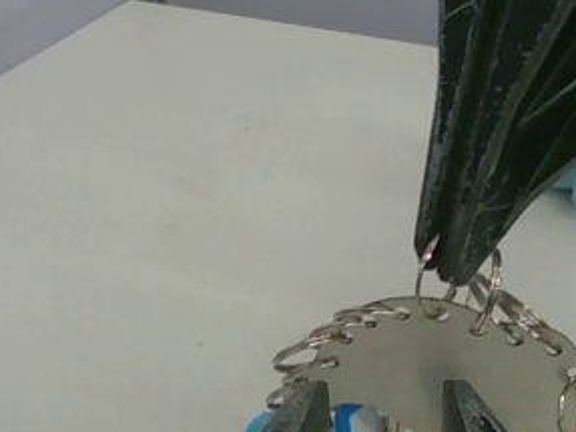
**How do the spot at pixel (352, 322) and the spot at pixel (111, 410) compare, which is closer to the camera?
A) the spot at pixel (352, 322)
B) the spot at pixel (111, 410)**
A)

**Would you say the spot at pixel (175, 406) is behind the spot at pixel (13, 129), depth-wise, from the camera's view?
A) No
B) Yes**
A)

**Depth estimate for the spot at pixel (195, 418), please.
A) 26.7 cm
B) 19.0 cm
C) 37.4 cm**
C)

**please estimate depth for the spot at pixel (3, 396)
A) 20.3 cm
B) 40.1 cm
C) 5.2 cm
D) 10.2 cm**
B)

